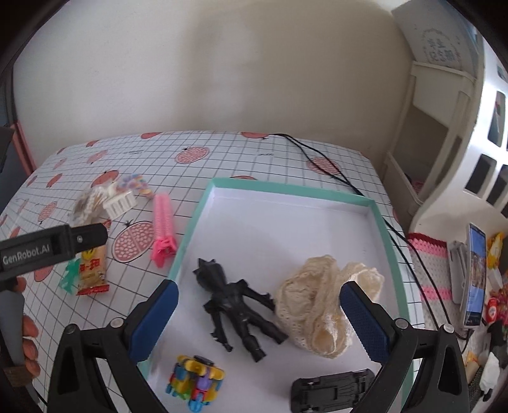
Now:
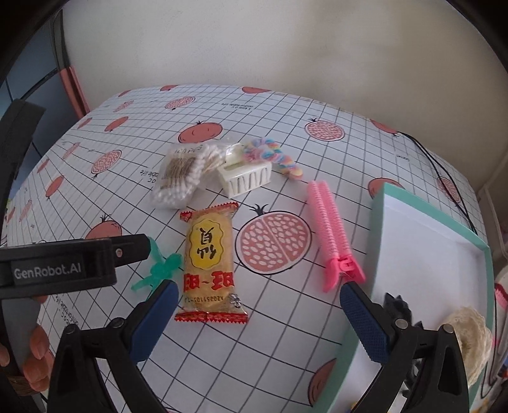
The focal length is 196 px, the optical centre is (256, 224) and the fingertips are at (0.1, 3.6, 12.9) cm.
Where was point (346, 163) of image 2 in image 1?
[200, 175]
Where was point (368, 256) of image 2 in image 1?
[185, 236]
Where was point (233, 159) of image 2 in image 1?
[112, 194]
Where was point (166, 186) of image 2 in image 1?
[75, 218]
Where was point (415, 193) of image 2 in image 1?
[269, 180]
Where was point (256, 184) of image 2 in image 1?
[127, 207]
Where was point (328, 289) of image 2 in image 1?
[159, 264]
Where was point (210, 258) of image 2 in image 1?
[90, 252]
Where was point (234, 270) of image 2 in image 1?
[108, 262]
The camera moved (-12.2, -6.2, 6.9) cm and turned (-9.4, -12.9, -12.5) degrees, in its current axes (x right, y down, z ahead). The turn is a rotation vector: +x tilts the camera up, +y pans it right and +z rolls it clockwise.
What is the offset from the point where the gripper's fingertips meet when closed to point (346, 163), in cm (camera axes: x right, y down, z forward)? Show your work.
In image 1: (200, 175)
Lens distortion: too large to triangulate
Estimated depth ≈ 23.5 cm
Right of the camera ≈ 12.1 cm
Down from the camera ≈ -8.2 cm
Offset = (right, down, depth) − fingertips = (12.1, -8.2, 23.5) − (0.1, 3.6, 12.9) = (12.0, -11.8, 10.6) cm
Would closing now pinch that exact spot? no
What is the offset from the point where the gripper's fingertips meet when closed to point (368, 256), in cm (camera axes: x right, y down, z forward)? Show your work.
In image 1: (185, 236)
Lens distortion: too large to triangulate
Estimated depth ≈ 15.7 cm
Right of the camera ≈ 10.2 cm
Down from the camera ≈ 3.0 cm
Offset = (right, down, depth) − fingertips = (10.2, 3.0, 15.7) − (0.1, 3.6, 12.9) = (10.1, -0.6, 2.8) cm
Would closing now pinch that exact spot? no
